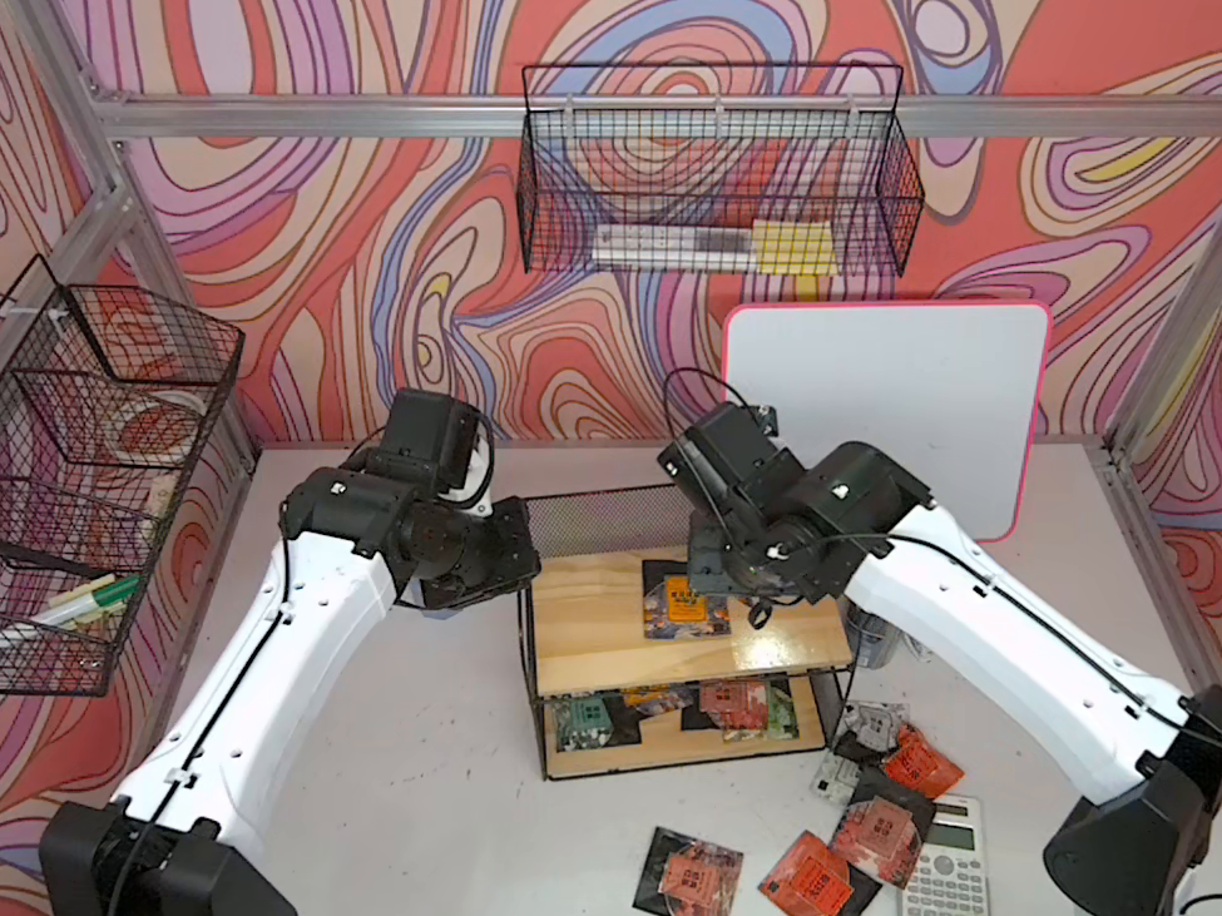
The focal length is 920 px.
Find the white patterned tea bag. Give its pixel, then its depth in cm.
(875, 724), 93.9 cm
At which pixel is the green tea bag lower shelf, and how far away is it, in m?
(579, 724), 0.945 m
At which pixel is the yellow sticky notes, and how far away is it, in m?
(778, 238), 0.924 m
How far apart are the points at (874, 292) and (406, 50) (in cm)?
57.6
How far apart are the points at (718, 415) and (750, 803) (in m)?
0.480
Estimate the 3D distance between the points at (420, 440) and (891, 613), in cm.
32.3
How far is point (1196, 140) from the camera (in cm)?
95.3
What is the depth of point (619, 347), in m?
1.154
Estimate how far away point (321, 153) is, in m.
0.961
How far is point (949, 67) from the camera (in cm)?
90.1
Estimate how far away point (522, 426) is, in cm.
124.2
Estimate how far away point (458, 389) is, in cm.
119.4
